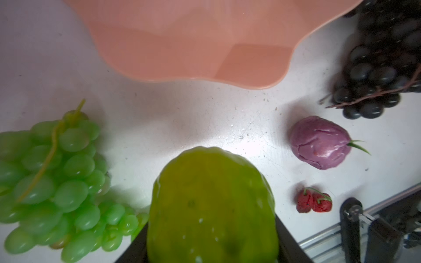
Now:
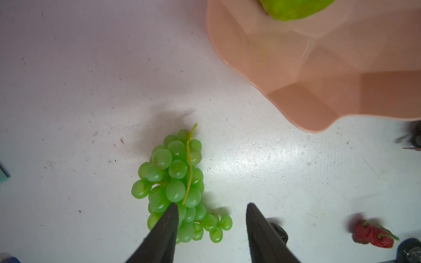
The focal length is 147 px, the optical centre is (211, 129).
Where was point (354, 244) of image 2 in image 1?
[300, 215]
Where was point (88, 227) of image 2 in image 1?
out of view
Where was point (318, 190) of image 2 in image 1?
[257, 164]
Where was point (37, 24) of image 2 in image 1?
out of view
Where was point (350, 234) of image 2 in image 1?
[295, 205]
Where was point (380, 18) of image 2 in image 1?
out of view
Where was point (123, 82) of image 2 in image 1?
out of view
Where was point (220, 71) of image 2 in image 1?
hidden
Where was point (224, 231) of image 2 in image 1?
hidden
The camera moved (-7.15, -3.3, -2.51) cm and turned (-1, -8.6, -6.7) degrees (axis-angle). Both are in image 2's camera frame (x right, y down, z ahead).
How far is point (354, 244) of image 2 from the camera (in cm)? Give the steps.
Same point in image 1: (300, 215)
Lens distortion: small, but non-square pixels can throw off triangulation
Depth ≈ 24.0 cm
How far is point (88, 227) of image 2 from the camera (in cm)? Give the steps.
Same point in image 1: out of view, so can't triangulate
Depth ≈ 23.0 cm
